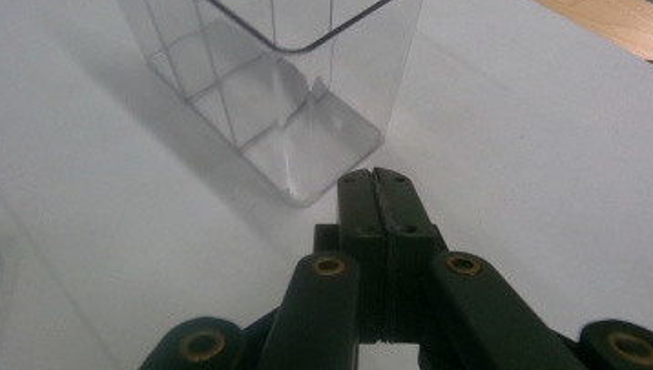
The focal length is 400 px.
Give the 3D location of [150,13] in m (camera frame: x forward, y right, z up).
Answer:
(0.156, -0.069, 0.068)

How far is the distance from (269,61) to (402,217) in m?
0.054

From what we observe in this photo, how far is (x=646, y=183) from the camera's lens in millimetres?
185

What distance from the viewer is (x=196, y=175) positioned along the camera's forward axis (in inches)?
7.07

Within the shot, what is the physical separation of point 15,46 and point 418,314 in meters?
0.255

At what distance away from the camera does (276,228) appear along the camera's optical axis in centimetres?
16.8

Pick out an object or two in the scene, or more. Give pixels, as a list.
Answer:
- clear organizer [278,71]

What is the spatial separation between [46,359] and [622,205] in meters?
0.243

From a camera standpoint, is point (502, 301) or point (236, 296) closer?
point (502, 301)

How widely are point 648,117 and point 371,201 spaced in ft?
0.658

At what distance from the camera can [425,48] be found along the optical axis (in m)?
0.227

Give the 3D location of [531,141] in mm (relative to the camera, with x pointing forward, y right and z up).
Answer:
(195, 103, 22)

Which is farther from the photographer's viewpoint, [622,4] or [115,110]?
[622,4]

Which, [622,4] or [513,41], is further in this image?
[622,4]

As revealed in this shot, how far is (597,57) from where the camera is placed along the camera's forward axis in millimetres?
227

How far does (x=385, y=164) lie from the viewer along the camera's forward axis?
18.5cm

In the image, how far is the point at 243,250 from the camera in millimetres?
162

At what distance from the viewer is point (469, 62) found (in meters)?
0.221
